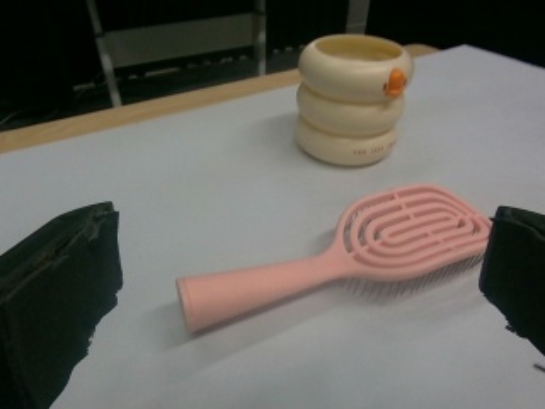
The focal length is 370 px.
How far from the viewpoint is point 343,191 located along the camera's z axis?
13.06 inches

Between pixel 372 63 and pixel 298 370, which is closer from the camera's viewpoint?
pixel 298 370

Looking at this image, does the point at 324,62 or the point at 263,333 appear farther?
the point at 324,62

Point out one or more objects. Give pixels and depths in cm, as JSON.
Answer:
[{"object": "hairbrush", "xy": [346, 256], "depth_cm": 23.6}, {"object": "cup", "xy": [355, 97], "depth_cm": 31.3}]

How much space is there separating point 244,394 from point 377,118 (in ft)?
0.803

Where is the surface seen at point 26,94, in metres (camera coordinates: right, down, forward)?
(-1.100, -0.491, 1.619)

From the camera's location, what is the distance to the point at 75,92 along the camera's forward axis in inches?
69.90

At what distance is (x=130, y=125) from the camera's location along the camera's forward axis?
419mm

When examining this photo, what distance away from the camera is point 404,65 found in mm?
312

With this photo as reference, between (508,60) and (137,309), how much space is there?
674 millimetres

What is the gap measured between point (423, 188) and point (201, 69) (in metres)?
2.166

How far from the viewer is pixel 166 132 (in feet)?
1.341

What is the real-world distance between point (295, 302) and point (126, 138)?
0.881ft

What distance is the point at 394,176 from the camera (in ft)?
1.156

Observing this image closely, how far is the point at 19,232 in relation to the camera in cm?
28.1

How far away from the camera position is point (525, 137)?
1.359 ft

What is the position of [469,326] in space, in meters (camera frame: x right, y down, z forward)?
(0.121, 0.075, 0.229)

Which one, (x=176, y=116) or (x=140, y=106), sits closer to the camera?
(x=176, y=116)
